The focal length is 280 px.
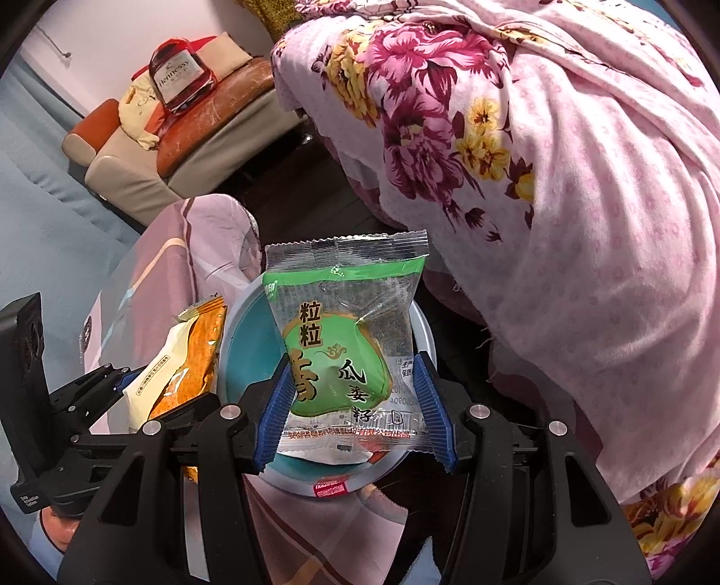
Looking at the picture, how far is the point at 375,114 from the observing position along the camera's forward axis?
23.8 cm

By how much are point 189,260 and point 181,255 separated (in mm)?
17

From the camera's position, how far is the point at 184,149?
0.819 meters

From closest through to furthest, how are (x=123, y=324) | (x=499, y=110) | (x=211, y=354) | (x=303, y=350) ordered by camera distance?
(x=303, y=350) < (x=499, y=110) < (x=211, y=354) < (x=123, y=324)

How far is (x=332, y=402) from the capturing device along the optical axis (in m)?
0.094

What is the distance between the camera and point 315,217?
965 millimetres

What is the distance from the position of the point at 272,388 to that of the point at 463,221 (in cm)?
18.8

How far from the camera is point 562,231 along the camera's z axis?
111 millimetres

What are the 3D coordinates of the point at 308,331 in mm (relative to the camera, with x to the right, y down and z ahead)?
(-18, 15, 102)

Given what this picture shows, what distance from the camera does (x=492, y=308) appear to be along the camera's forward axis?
9.19 inches

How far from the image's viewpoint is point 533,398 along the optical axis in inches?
12.13

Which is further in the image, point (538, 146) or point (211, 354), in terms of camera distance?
point (211, 354)

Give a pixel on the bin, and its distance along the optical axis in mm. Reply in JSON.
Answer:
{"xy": [247, 351], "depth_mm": 311}

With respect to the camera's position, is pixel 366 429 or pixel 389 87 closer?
pixel 366 429

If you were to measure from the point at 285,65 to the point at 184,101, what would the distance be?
92.8cm

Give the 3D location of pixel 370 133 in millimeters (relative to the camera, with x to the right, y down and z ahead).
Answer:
(17, -181, 284)

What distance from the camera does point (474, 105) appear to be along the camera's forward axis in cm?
13.5

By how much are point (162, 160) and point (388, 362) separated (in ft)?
4.086
